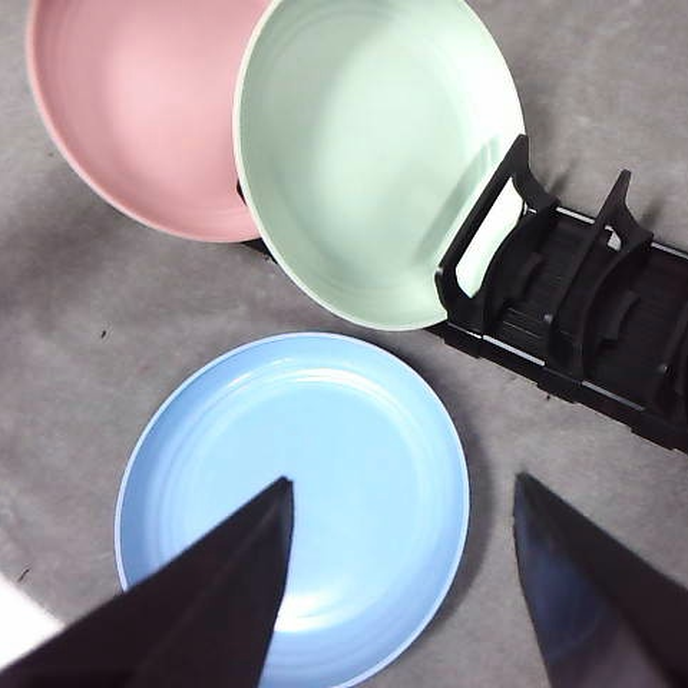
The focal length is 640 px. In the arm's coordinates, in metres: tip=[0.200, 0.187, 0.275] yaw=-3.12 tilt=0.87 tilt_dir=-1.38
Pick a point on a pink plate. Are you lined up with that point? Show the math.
Pink plate: at (132, 78)
Going straight down, the gripper lands at: (493, 617)
Error right in the picture: about -0.183 m
Error up in the picture: about 0.283 m
Picture right, in the arm's axes = (cos(yaw), sin(yaw)) = (cos(-3.12), sin(-3.12)) = (-1.000, -0.022)
Picture up, in the arm's axes = (-sin(yaw), cos(yaw)) = (0.022, -1.000)
Move = error right * picture right + error up * picture up = -0.183 * (-1.000, -0.022) + 0.283 * (0.022, -1.000) = (0.189, -0.279) m
Goal = tip + move = (0.200, 0.187) + (0.189, -0.279) = (0.389, -0.092) m
Length of the move = sqrt(0.189^2 + (-0.279)^2) = 0.337 m
Lined up (within 0.02 m)? 0.337 >= 0.02, so no
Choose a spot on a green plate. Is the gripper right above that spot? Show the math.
Green plate: at (377, 113)
Going straight down, the gripper lands at: (493, 617)
Error right in the picture: about -0.044 m
Error up in the picture: about 0.267 m
Picture right, in the arm's axes = (cos(yaw), sin(yaw)) = (cos(-3.12), sin(-3.12)) = (-1.000, -0.022)
Picture up, in the arm's axes = (-sin(yaw), cos(yaw)) = (0.022, -1.000)
Move = error right * picture right + error up * picture up = -0.044 * (-1.000, -0.022) + 0.267 * (0.022, -1.000) = (0.050, -0.266) m
Goal = tip + move = (0.200, 0.187) + (0.050, -0.266) = (0.250, -0.079) m
Length of the move = sqrt(0.050^2 + (-0.266)^2) = 0.271 m
Lined up (within 0.02 m)? 0.271 >= 0.02, so no
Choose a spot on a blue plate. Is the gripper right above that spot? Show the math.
Blue plate: at (326, 412)
Going straight down, the gripper lands at: (493, 617)
Error right in the picture: about -0.094 m
Error up in the picture: about 0.115 m
Picture right, in the arm's axes = (cos(yaw), sin(yaw)) = (cos(-3.12), sin(-3.12)) = (-1.000, -0.022)
Picture up, in the arm's axes = (-sin(yaw), cos(yaw)) = (0.022, -1.000)
Move = error right * picture right + error up * picture up = -0.094 * (-1.000, -0.022) + 0.115 * (0.022, -1.000) = (0.097, -0.113) m
Goal = tip + move = (0.200, 0.187) + (0.097, -0.113) = (0.297, 0.074) m
Length of the move = sqrt(0.097^2 + (-0.113)^2) = 0.149 m
Lined up (within 0.02 m)? 0.149 >= 0.02, so no
